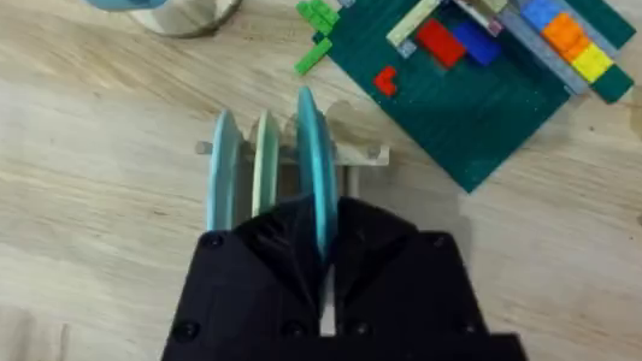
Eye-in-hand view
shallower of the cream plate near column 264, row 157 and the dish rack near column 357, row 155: cream plate
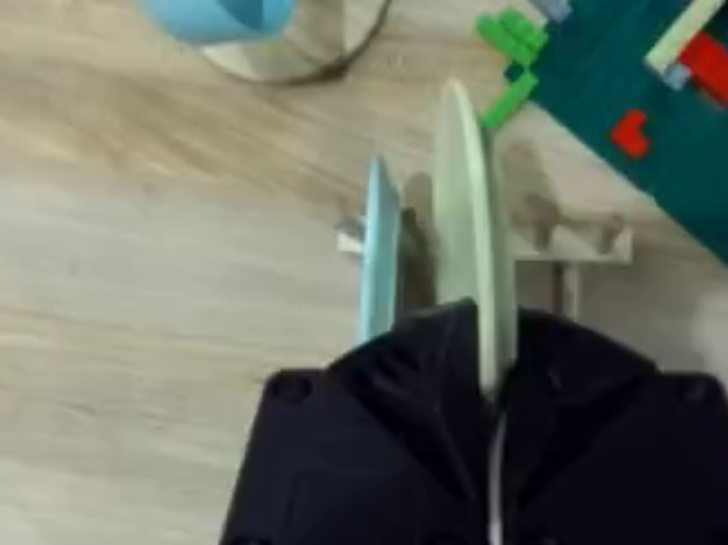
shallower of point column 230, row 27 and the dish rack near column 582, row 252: point column 230, row 27
